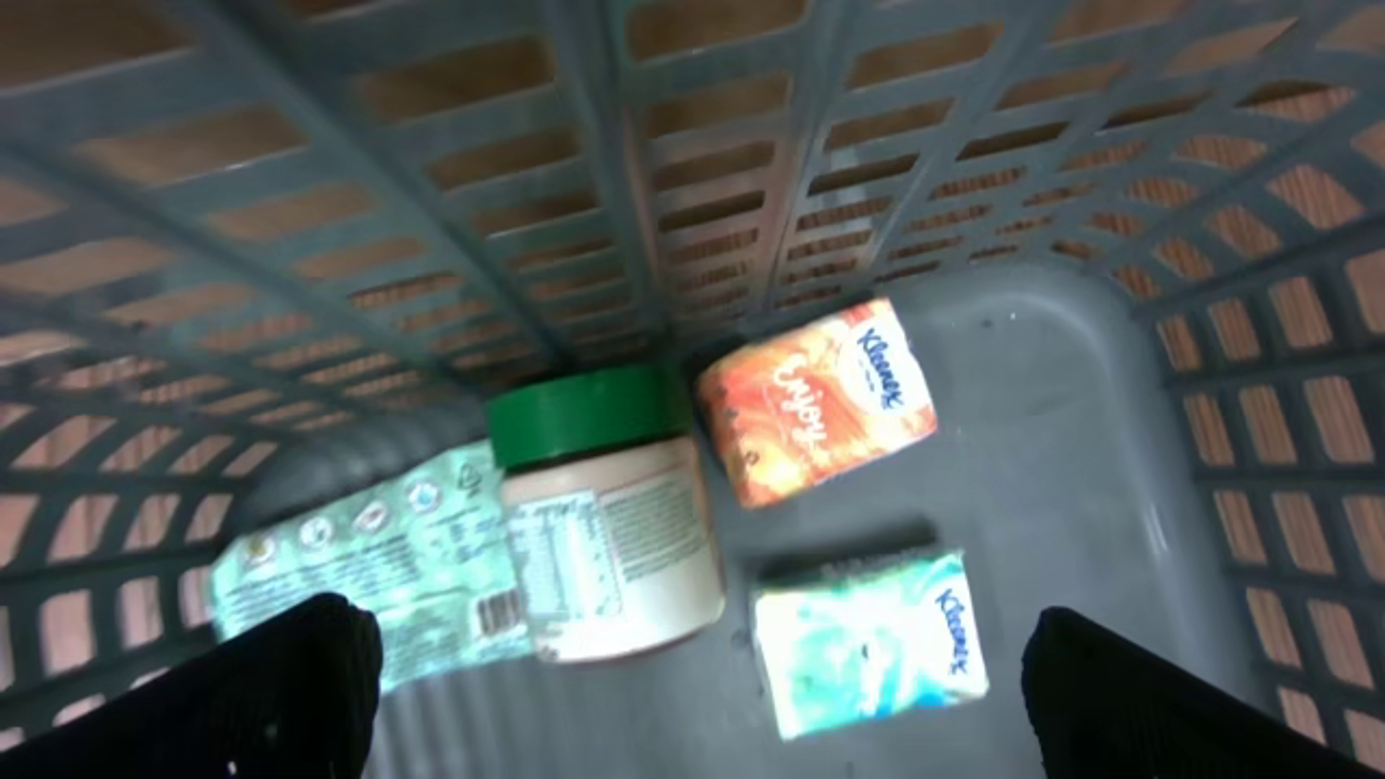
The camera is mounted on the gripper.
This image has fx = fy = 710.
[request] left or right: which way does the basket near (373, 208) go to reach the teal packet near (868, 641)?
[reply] right
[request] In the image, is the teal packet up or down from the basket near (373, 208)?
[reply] down
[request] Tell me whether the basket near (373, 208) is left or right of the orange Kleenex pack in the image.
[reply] left
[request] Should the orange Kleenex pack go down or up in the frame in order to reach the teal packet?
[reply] down
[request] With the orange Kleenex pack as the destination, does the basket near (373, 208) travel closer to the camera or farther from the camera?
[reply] farther
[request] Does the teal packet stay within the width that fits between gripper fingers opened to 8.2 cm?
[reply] yes
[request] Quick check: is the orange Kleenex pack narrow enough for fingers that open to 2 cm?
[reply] no
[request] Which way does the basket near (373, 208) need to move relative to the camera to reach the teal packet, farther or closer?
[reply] farther
